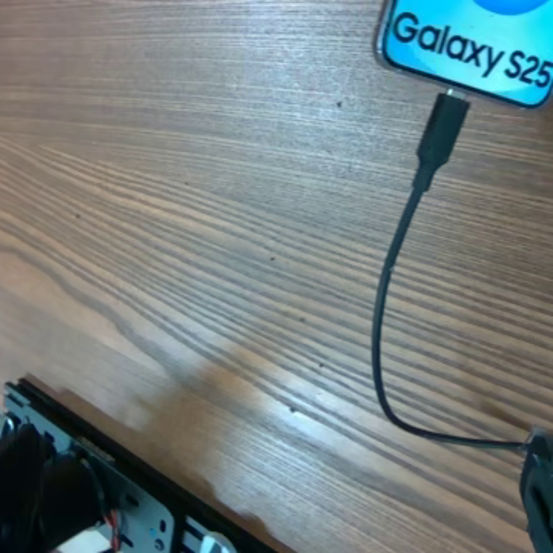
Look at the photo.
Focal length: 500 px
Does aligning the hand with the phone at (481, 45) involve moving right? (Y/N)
Y
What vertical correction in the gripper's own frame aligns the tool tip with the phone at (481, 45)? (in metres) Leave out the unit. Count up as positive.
0.072
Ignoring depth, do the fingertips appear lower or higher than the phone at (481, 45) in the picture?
lower
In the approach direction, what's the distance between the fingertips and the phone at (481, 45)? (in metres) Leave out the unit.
0.110
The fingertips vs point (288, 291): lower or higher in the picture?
lower
